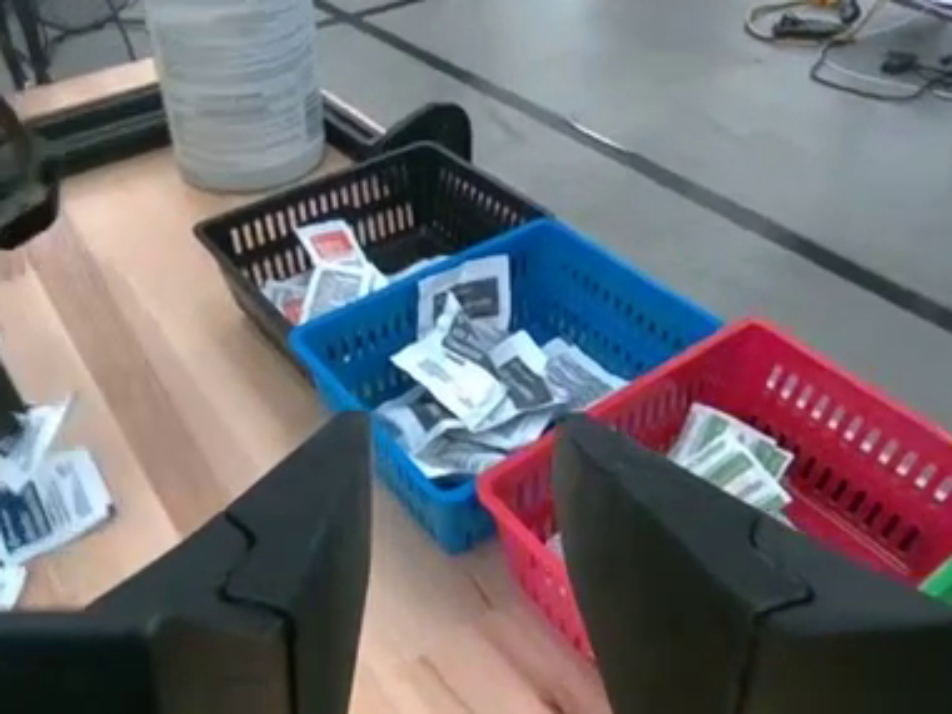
**Question:** From the wrist camera's view, on which side of the gripper, right or left, could another object sit without sharing the small white packet at (38, 517)'s side?
**Answer:** right

**Question:** Would a small rightward shift of the gripper, as seen by the wrist camera, take it away from or toward the small white packet at (38, 517)?
**Answer:** away from

